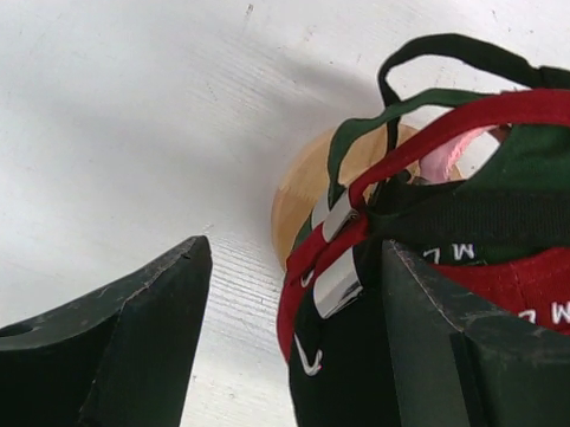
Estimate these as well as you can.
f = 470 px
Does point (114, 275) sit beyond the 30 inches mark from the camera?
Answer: no
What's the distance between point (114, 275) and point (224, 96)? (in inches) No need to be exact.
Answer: 6 inches
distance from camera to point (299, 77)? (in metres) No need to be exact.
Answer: 0.34 metres
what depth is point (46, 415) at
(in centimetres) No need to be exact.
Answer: 6 centimetres
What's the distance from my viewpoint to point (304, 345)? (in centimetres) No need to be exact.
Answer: 17 centimetres
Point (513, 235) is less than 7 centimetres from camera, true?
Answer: no
